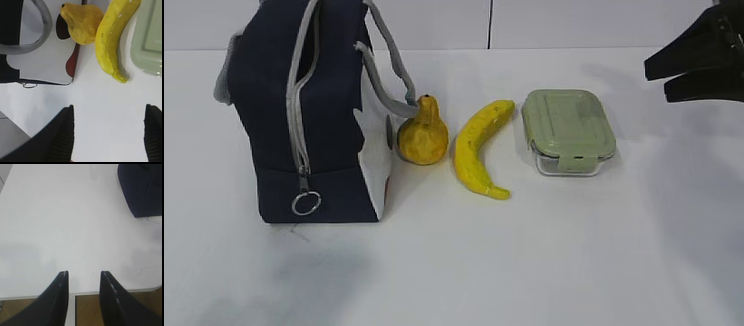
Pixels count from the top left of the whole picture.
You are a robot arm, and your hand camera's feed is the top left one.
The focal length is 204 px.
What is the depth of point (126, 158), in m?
0.332
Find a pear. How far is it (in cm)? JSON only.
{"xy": [82, 22], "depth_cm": 36.2}
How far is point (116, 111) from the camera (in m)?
0.355
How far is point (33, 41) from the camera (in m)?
0.380
